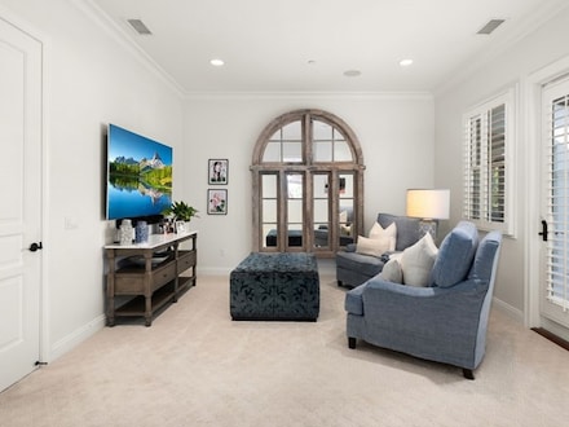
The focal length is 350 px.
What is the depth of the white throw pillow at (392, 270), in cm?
281.2
